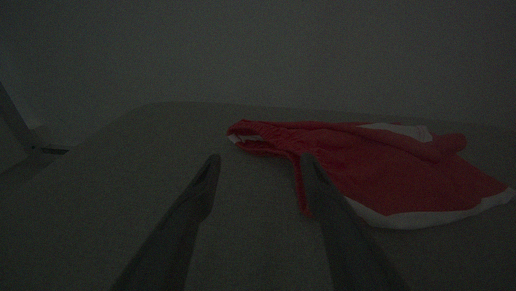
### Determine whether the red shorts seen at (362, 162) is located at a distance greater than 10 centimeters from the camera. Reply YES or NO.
YES

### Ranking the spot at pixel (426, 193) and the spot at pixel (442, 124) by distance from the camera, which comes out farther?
spot at pixel (442, 124)

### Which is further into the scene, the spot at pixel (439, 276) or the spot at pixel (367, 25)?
spot at pixel (367, 25)

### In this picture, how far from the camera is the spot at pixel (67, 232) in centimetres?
19.4

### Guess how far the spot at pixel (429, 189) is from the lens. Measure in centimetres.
22.6

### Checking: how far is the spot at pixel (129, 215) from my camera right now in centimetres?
21.2

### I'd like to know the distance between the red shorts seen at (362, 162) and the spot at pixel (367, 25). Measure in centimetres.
50.1

